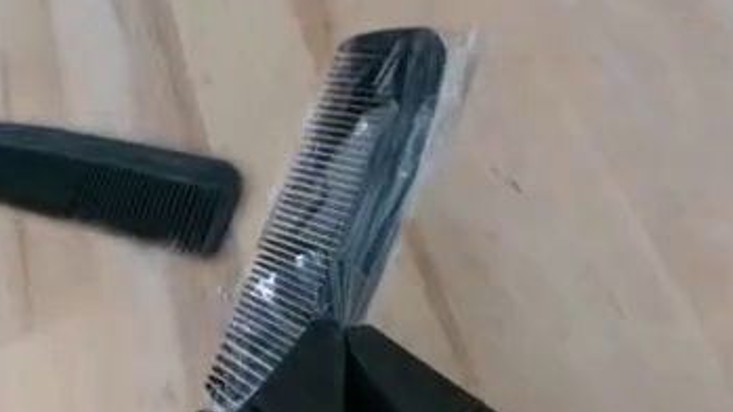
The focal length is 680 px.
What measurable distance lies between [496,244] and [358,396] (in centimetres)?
8.6

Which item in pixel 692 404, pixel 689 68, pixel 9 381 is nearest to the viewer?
pixel 692 404

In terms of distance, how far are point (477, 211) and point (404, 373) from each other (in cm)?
8.7

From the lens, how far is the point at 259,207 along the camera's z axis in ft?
0.609

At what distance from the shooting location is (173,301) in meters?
0.184

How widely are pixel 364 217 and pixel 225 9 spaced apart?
111mm

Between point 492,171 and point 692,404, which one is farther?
point 492,171

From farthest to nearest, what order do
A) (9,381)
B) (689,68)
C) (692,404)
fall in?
1. (9,381)
2. (689,68)
3. (692,404)

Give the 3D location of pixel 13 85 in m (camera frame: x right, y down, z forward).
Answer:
(-0.127, -0.044, 0.232)

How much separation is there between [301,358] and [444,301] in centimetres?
7.9

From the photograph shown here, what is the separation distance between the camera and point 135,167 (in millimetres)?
199

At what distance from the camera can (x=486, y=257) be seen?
0.163 meters

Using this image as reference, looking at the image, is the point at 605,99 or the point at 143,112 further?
the point at 143,112

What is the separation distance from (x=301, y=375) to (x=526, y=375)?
8.3 cm

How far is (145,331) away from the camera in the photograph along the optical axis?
0.183 meters

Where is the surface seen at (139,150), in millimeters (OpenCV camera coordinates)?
(-69, -17, 200)

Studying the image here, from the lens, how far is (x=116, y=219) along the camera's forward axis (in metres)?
0.197

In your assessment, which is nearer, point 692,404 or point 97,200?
point 692,404

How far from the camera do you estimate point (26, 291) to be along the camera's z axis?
0.657 feet

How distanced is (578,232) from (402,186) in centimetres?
4.7

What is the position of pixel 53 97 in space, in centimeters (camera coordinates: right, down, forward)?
(-10.7, -3.8, 22.3)

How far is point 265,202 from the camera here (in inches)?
7.29

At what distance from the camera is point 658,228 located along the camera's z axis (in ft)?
0.508
